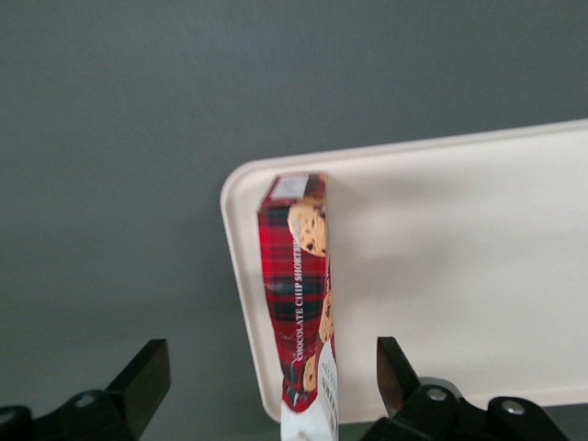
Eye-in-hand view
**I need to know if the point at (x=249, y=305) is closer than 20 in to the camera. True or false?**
true

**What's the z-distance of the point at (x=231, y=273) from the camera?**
roughly 11.4 in

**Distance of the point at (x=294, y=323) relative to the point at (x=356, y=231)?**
roughly 4.2 in

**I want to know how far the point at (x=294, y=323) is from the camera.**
roughly 7.5 in

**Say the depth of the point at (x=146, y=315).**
roughly 12.0 in

